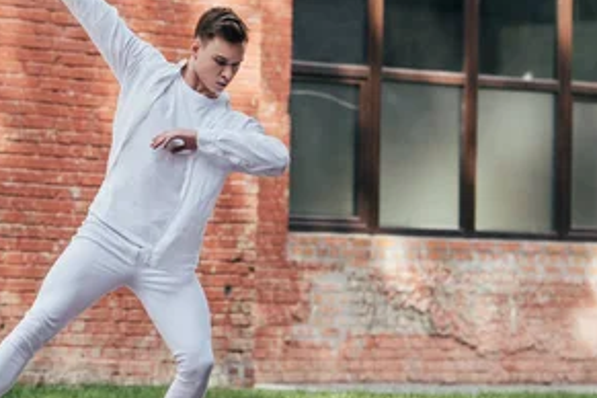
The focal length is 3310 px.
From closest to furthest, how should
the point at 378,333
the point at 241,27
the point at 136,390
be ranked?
the point at 241,27
the point at 136,390
the point at 378,333

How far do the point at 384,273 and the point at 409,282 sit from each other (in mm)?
246

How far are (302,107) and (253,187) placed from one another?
5.06 feet

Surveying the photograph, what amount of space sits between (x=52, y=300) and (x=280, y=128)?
12.4 metres

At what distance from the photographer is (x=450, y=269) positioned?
25.3m

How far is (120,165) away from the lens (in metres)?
12.1

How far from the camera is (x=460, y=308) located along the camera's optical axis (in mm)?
25333

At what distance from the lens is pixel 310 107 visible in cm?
2483

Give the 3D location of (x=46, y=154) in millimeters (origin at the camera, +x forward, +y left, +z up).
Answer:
(21891, 1670, 292)

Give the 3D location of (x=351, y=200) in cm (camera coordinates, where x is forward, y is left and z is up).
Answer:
(2514, -40, -1)

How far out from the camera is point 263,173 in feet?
39.8

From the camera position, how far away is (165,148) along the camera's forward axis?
1170 cm

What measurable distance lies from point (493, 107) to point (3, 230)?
18.8 feet

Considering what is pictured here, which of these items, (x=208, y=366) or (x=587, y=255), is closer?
(x=208, y=366)

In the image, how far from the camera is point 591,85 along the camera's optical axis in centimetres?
2677

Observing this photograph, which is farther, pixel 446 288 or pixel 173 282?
pixel 446 288

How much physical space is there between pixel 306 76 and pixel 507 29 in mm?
2172

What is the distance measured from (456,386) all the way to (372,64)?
2525mm

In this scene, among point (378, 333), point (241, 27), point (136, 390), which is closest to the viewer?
point (241, 27)

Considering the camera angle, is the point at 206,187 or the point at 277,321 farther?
the point at 277,321

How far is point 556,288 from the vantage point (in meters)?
26.0

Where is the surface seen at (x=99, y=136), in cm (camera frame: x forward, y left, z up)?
(2227, 134, 42)

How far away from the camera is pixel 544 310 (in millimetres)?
25903
